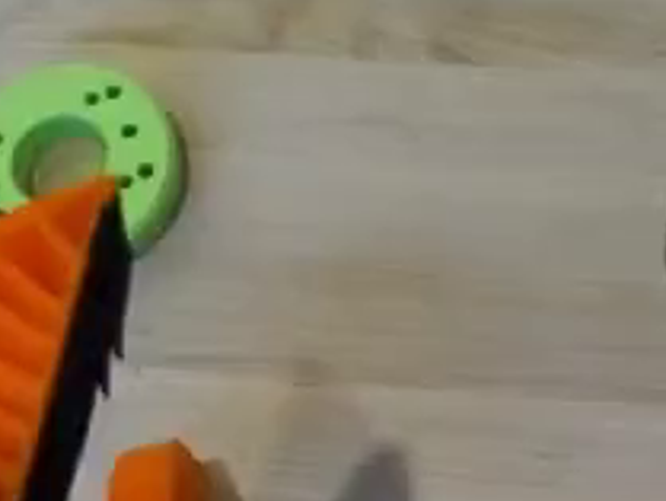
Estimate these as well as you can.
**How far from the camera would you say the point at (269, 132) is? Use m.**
It's about 0.474 metres away.

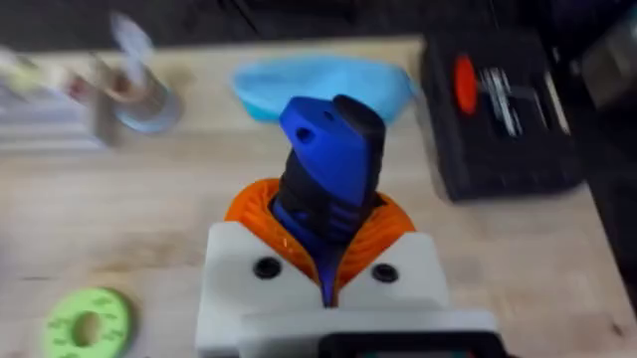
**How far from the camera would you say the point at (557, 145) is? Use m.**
It's about 0.464 metres away.

